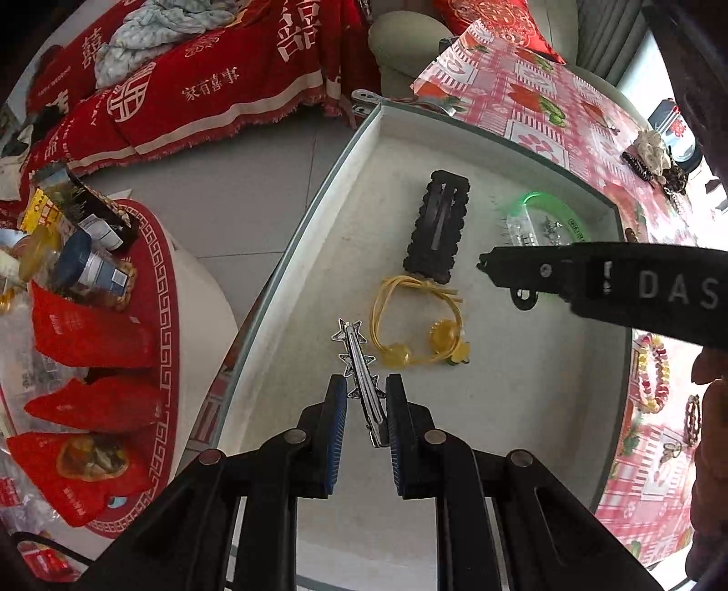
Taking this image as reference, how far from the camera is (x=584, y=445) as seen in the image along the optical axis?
4.92 inches

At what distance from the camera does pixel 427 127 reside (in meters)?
0.172

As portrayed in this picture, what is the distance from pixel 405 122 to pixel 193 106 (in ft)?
3.175

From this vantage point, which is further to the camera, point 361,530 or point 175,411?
point 175,411

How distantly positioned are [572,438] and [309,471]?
6.51 inches

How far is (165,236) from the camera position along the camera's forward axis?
0.396m

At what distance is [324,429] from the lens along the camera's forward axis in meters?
0.085

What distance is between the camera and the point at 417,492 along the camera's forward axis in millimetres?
64

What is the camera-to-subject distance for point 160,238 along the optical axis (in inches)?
15.52

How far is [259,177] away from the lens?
0.826 metres

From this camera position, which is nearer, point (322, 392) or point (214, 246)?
point (322, 392)

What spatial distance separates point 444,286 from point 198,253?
33.62 inches

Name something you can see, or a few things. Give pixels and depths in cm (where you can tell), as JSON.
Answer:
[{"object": "white tray", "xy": [521, 154], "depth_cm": 16.2}, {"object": "silver star hair clip", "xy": [357, 359], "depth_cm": 13.0}, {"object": "yellow hair tie", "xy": [417, 328]}]

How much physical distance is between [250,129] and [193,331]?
928 millimetres

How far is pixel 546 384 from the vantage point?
0.141m

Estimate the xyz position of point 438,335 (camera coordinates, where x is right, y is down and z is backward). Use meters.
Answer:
(0.037, 0.013, -0.141)

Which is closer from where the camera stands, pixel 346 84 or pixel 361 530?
pixel 361 530

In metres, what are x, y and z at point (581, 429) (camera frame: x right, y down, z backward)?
(0.141, 0.078, -0.132)
